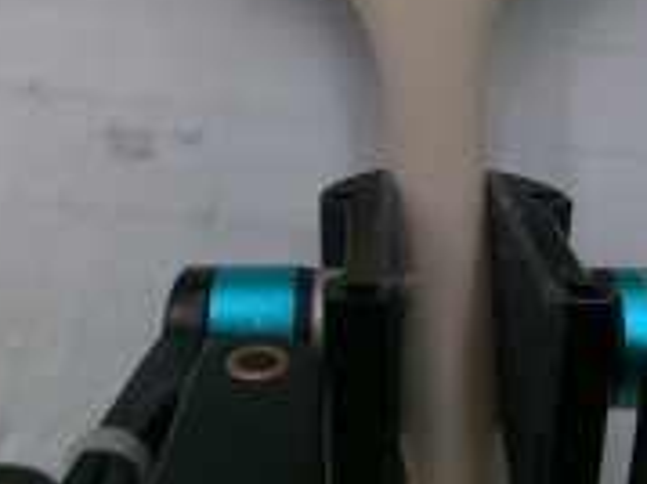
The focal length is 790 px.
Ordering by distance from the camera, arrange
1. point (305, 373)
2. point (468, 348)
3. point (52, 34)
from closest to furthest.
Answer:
point (305, 373) → point (468, 348) → point (52, 34)

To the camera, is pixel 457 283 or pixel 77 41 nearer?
pixel 457 283

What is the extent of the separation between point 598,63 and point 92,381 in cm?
9.5

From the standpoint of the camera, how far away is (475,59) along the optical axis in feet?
0.33

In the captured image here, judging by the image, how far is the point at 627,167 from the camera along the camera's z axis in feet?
0.40

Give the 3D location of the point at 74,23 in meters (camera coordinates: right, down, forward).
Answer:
(-0.044, -0.039, 0.138)

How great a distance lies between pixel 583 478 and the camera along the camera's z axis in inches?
2.97

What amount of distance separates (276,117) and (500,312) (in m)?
0.06

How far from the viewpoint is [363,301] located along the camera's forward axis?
73 millimetres

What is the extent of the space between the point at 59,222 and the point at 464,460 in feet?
0.24

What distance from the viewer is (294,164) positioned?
12.6cm

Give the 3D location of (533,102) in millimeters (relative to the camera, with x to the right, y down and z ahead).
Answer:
(35, -23, 128)

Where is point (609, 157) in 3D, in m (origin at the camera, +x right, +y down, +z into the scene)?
(0.046, -0.014, 0.123)

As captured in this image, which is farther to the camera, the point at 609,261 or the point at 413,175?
the point at 609,261

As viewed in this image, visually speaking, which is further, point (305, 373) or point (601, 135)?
point (601, 135)

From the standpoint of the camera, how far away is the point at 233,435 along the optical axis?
2.44 inches

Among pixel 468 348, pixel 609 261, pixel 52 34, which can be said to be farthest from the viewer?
pixel 52 34

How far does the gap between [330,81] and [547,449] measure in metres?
0.08

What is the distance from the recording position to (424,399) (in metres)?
0.09

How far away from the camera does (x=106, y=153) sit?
0.13 meters

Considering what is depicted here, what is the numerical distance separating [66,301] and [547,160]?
7.8 cm

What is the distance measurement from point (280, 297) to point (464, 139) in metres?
0.03

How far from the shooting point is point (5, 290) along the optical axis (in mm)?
122
